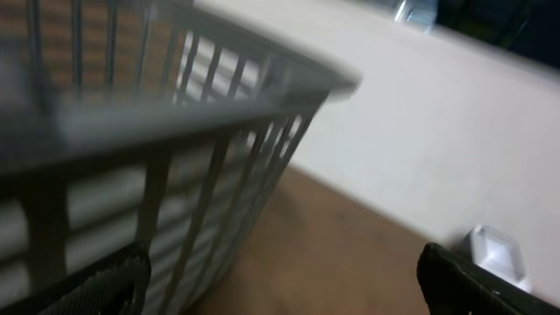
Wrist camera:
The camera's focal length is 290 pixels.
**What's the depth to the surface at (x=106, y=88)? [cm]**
Close to 34 cm.

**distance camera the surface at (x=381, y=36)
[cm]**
About 54 cm.

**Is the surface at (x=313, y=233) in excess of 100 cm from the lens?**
no

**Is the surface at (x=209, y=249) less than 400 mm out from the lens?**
yes

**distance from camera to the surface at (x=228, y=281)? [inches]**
Around 14 in.

